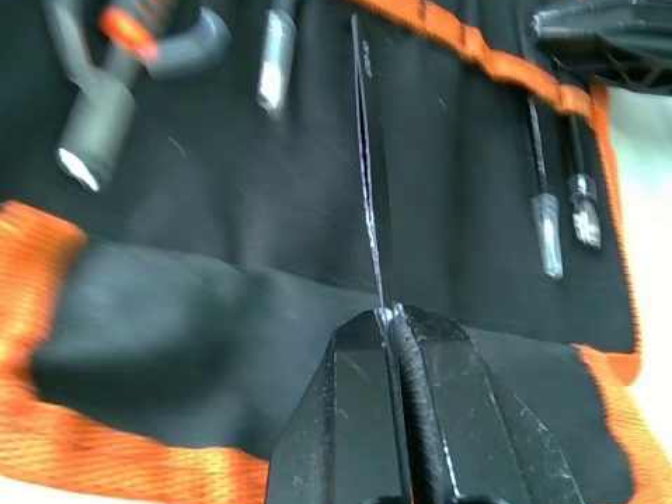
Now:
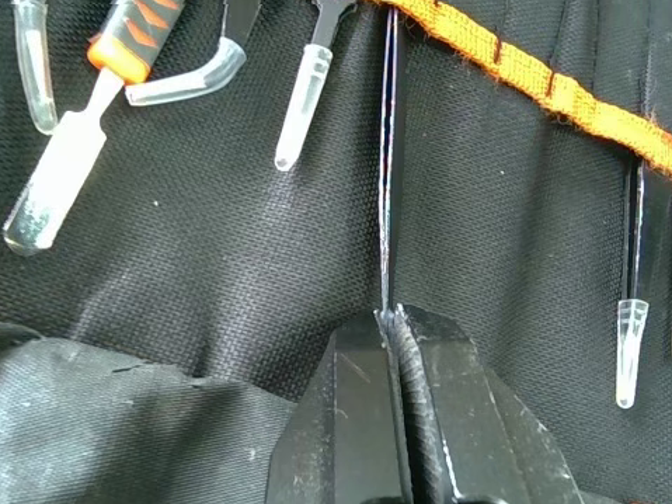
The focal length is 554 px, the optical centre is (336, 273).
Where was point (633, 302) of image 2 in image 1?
[545, 198]
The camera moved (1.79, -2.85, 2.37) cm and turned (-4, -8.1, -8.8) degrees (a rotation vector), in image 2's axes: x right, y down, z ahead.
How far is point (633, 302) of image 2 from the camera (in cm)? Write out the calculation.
Same point in image 1: (545, 198)
Lens distortion: small
Without the rotation = (545, 198) rotated by (4, 8.1, 8.8) degrees = (656, 194)
Shift in y = 194 − 302 = -108 px
Pixels from centre = 194 − 273 = -79 px
Depth = (focal length × move down − pixels from centre × move ahead) / shift = (554 × (-2.85) − (-79) × 2.37) / (-108) = (-1578.9 − (-187.23)) / (-108) = -1391.67 / (-108) = 12.9 cm
